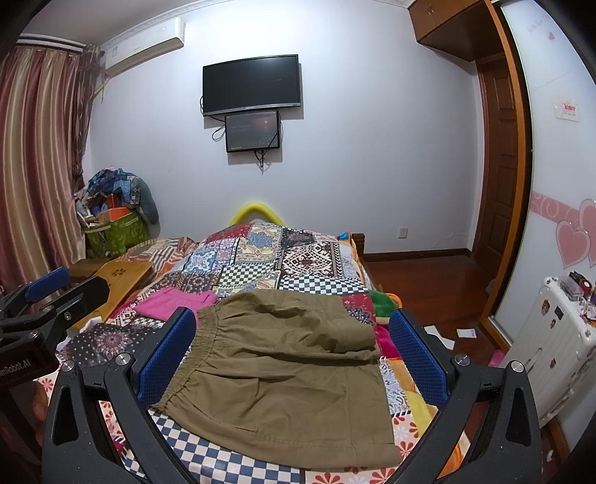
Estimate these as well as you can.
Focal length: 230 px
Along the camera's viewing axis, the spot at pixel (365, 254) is 1.98 meters out.
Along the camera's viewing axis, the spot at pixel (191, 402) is 0.26 meters out.
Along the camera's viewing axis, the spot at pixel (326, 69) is 1.36 meters out.
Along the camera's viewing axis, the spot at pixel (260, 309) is 0.54 meters out.
